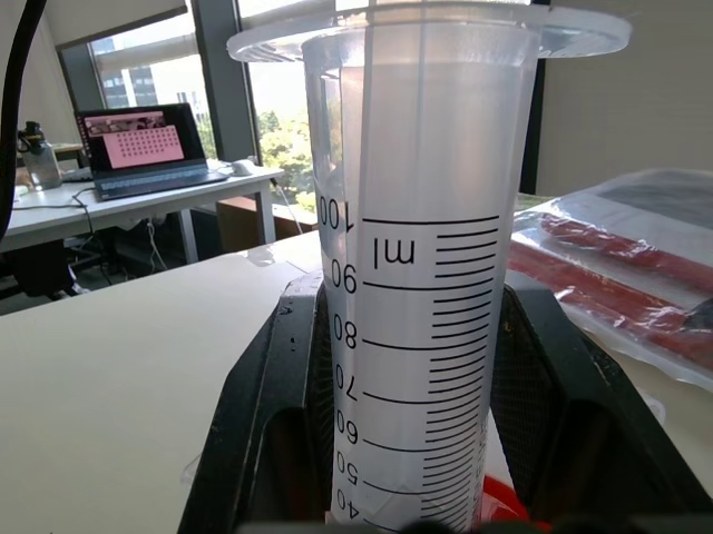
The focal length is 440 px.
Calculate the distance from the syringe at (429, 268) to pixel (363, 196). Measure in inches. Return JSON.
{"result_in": 0.6}
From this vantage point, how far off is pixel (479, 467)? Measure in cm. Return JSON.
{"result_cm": 8.7}
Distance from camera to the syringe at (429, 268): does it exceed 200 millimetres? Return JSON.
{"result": false}
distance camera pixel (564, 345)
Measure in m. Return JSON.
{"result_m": 0.065}
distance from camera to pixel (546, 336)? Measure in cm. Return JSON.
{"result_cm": 6.6}
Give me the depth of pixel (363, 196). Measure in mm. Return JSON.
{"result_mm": 66}
